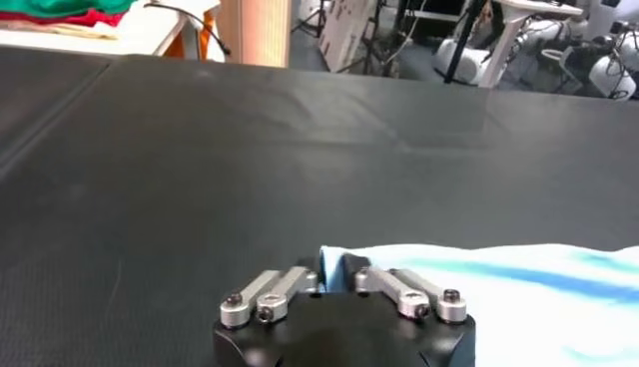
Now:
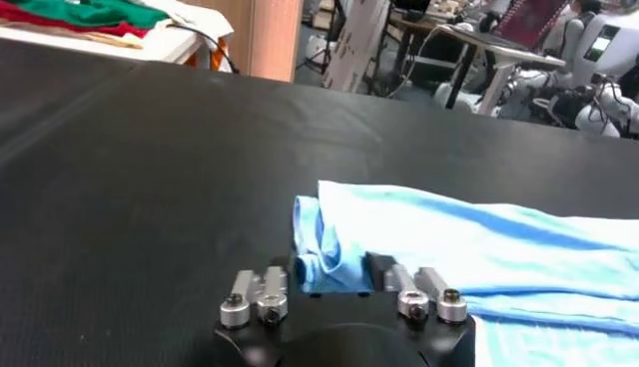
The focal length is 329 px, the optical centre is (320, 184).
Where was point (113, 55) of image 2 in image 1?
[84, 51]
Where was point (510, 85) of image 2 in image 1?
[520, 39]
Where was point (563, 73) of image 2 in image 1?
[577, 21]
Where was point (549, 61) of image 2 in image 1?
[564, 10]
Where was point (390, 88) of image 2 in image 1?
[391, 50]
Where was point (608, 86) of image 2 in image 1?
[630, 35]
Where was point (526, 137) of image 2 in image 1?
[553, 113]
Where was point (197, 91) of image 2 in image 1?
[183, 89]
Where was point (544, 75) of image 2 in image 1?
[557, 25]
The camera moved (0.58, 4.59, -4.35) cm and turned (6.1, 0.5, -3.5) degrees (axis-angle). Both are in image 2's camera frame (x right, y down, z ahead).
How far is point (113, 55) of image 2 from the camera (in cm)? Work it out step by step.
Match in image 1: (84, 51)
Lens distortion: small
Corrected for the turn = (84, 51) rotated by (-6.1, -0.5, 3.5) degrees = (96, 76)
Parallax in y = 76 - 55 = 21 px
Pixels from centre = 76 - 184 = -108 px
Depth = (focal length * move down - pixels from centre * move ahead) / parallax = (329 * 4.59 - (-108) * (-4.35)) / 21 = (1510.11 - 469.8) / 21 = 1040.31 / 21 = 49.5 cm
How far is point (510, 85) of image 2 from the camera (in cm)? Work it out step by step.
Match in image 1: (520, 39)
Lens distortion: small
Corrected for the turn = (520, 39) rotated by (-6.1, -0.5, 3.5) degrees = (516, 91)
Parallax in x = 516 - 510 = 6 px, too small to triangulate
Depth by eye ~ 190.8 cm
